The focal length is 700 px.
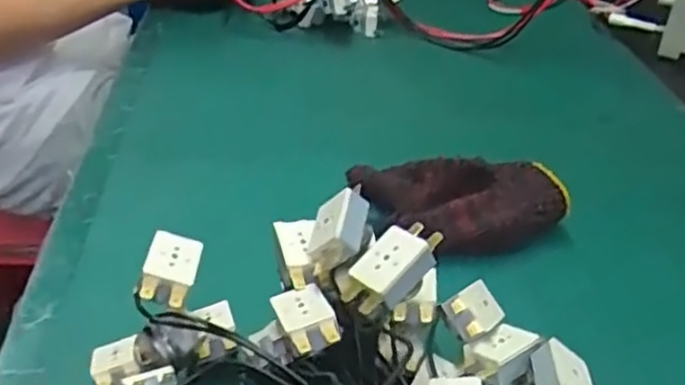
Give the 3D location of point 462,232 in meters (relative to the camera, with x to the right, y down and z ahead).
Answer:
(0.089, 0.030, 0.519)

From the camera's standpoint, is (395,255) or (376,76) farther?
(376,76)

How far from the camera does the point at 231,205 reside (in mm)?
617

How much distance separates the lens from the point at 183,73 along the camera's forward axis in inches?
30.01

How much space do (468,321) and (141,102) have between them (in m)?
0.43

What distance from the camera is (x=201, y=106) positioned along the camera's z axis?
2.317 feet

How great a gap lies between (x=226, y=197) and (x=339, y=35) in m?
0.35

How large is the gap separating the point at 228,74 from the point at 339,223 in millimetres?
437

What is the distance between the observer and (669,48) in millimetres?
898

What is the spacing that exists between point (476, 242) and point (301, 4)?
0.46 metres

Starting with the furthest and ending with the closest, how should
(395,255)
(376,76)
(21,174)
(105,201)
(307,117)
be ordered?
1. (21,174)
2. (376,76)
3. (307,117)
4. (105,201)
5. (395,255)

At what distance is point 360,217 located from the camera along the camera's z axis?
38.5 cm

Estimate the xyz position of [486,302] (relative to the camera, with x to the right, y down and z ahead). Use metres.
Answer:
(0.086, 0.066, 0.416)

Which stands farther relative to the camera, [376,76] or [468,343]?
[376,76]

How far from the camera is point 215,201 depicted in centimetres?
60.9

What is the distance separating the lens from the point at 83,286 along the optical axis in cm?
46.9

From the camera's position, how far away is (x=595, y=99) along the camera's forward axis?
78.0 centimetres

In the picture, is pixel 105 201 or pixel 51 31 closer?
pixel 105 201

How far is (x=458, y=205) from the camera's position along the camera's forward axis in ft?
1.78

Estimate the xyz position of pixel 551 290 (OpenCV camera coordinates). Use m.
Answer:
(0.165, 0.077, 0.551)

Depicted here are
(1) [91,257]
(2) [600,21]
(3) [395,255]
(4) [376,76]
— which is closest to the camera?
(3) [395,255]

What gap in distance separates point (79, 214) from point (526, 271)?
34.4 cm

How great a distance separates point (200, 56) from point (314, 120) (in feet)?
0.57
